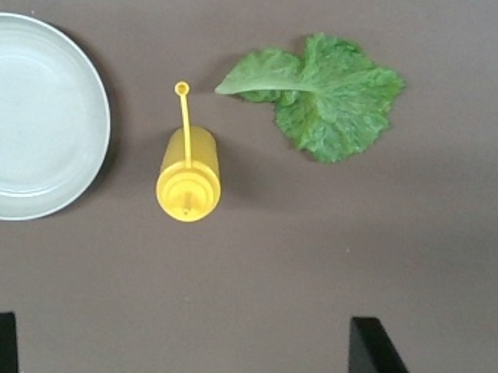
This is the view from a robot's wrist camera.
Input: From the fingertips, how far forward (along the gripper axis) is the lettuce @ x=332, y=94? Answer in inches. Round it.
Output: 15 in.
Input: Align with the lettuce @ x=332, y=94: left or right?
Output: Right.
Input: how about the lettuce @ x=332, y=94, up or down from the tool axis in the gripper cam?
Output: Up.
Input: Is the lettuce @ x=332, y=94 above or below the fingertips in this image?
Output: Above.
